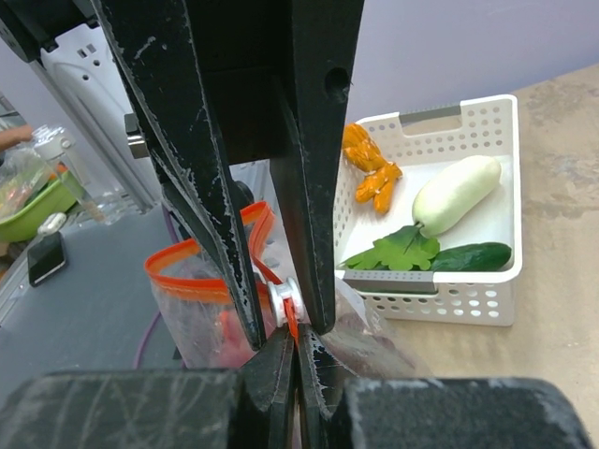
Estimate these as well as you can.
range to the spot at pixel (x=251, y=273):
125 millimetres
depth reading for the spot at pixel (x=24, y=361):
583 millimetres
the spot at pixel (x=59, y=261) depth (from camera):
749 millimetres
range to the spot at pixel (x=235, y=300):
126 millimetres
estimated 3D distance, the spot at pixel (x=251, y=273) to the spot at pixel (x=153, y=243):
622 millimetres
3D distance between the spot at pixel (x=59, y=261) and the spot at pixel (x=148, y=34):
778 millimetres
